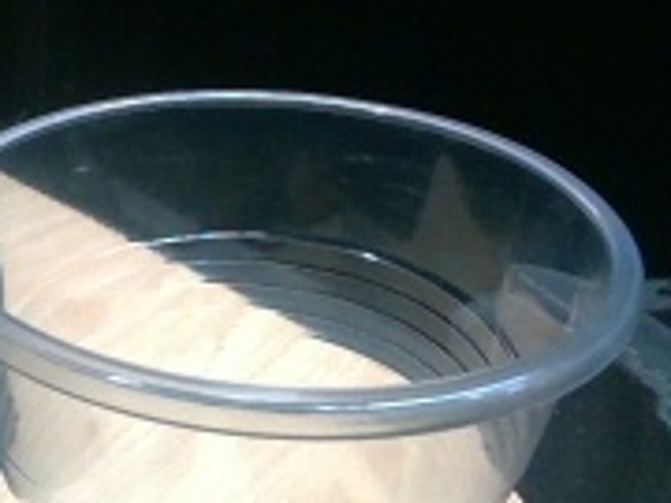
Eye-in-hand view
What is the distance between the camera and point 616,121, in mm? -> It's 847 millimeters away.
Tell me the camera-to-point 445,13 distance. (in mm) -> That's 935 millimeters.
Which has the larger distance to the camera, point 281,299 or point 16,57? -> I'd go with point 16,57.
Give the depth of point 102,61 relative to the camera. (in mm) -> Depth: 1304 millimeters.
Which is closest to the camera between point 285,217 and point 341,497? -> Point 341,497 is nearer.
